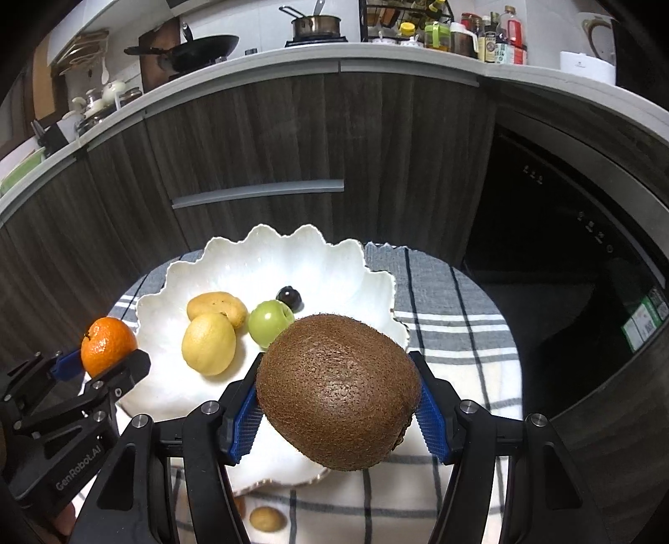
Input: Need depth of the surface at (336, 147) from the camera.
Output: 60.5 cm.
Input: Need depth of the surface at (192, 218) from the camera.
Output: 75.7 cm.
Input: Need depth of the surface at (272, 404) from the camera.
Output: 7.6 cm.
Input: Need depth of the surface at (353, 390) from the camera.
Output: 7.0 cm.
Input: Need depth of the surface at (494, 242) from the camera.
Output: 58.6 cm.
